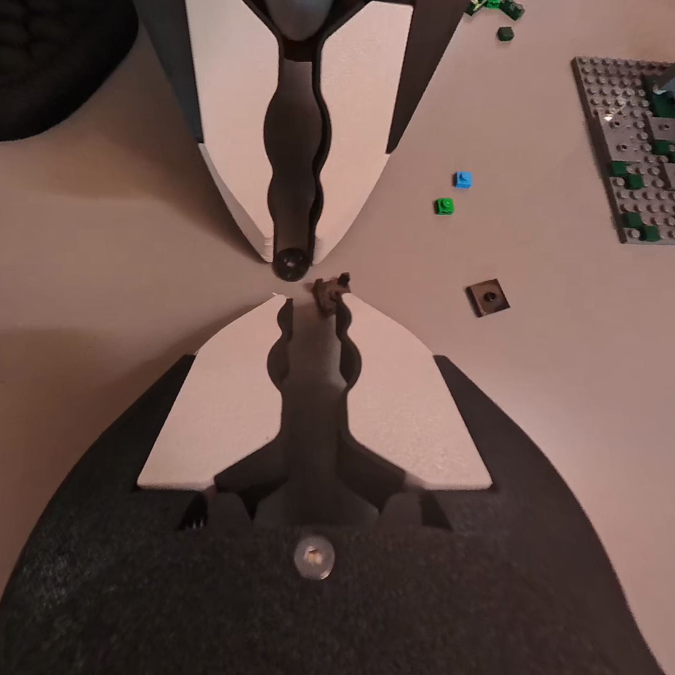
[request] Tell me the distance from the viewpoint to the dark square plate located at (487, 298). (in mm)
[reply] 168 millimetres
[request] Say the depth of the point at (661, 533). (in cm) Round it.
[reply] 16 centimetres
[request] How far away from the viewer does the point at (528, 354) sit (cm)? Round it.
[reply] 17 centimetres
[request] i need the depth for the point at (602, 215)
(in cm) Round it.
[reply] 19 centimetres
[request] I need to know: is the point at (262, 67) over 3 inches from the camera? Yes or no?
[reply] Yes
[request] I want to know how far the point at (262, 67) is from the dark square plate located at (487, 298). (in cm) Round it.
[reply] 13 centimetres
